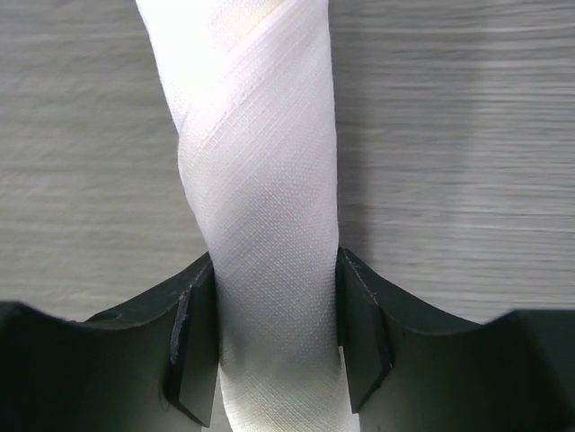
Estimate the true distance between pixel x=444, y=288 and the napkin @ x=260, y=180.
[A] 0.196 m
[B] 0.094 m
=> [B]
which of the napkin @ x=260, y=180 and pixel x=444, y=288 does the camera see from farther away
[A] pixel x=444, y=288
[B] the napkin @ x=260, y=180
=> [A]
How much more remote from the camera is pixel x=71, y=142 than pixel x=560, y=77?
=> 0.030 m
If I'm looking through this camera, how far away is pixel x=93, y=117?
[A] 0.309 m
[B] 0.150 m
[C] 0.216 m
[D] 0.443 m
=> [B]
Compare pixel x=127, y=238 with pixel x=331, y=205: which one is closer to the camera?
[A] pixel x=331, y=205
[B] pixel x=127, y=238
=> [A]
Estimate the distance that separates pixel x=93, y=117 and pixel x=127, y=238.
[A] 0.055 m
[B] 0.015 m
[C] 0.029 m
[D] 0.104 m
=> [A]
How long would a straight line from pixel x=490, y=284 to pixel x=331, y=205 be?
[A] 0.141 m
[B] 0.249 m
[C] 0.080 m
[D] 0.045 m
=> [C]
